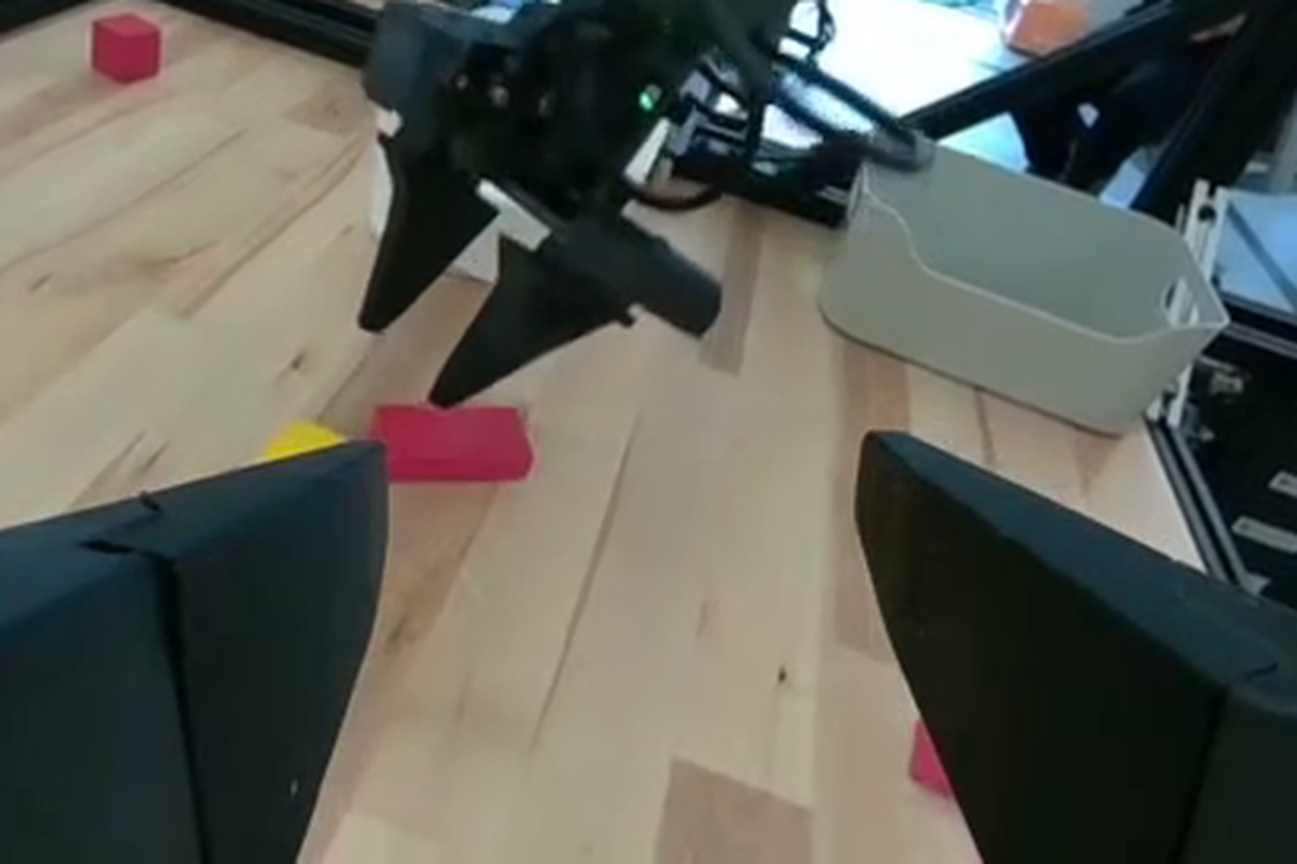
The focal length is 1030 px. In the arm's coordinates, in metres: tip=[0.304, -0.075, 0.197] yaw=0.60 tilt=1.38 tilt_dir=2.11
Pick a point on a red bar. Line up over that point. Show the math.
Red bar: pixel (450, 444)
Going straight down, the gripper lands: below the picture
Offset right in the picture ~ 0.012 m
Offset up in the picture ~ 0.239 m
Picture right, in the arm's axes = (cos(yaw), sin(yaw)) = (cos(0.60), sin(0.60)) = (0.825, 0.565)
Picture up, in the arm's axes = (-sin(yaw), cos(yaw)) = (-0.565, 0.825)
Move = offset right * picture right + offset up * picture up = 0.012 * (0.825, 0.565) + 0.239 * (-0.565, 0.825) = (-0.125, 0.204) m
Target = tip + move = (0.304, -0.075) + (-0.125, 0.204) = (0.179, 0.129) m
Distance to move = sqrt((-0.125)**2 + 0.204**2) = 0.239 m
Already lined up (within 0.02 m)? 0.239 >= 0.02, so no
